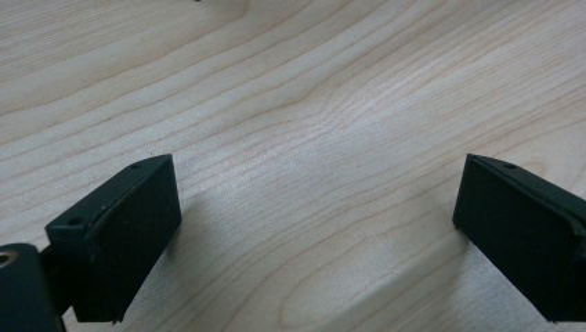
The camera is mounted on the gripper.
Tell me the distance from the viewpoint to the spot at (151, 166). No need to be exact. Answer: approx. 3 inches
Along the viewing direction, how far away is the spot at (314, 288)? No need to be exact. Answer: approx. 3 inches
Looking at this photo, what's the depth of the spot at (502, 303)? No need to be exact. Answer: approx. 3 inches
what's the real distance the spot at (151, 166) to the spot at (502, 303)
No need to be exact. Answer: approx. 4 inches
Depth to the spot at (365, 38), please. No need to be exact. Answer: approx. 5 inches
